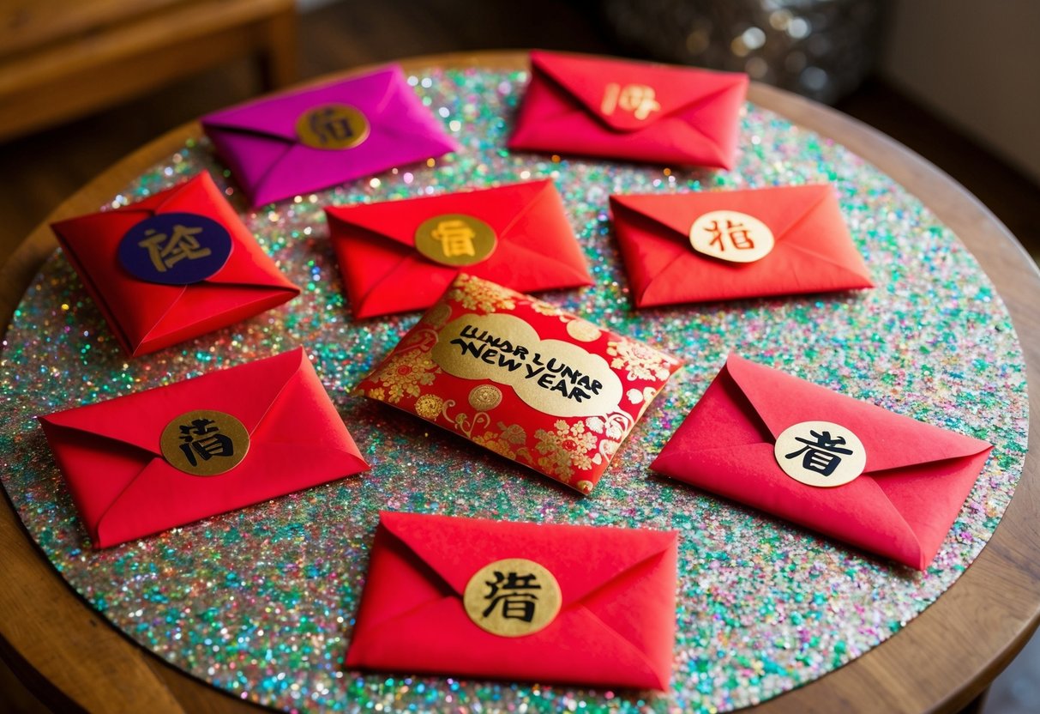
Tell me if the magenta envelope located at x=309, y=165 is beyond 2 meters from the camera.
no
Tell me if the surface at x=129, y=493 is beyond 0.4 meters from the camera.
yes
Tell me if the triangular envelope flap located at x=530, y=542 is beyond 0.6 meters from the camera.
yes
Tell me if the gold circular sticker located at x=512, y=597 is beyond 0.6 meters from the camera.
yes
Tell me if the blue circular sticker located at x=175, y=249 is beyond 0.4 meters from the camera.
yes
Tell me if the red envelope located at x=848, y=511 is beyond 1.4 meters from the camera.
no
